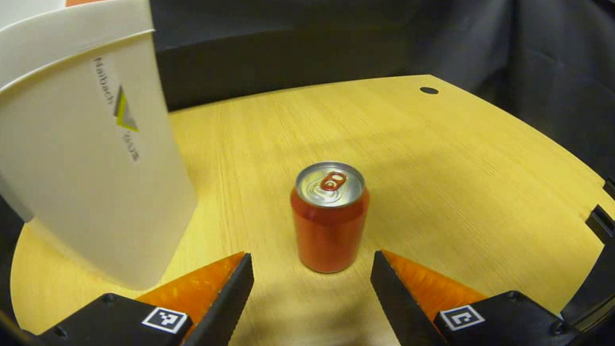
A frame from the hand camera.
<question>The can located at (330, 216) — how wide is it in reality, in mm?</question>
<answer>51 mm</answer>
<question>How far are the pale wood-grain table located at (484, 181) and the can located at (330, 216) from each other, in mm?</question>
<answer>297 mm</answer>
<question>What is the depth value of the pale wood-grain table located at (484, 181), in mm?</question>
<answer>325 mm</answer>
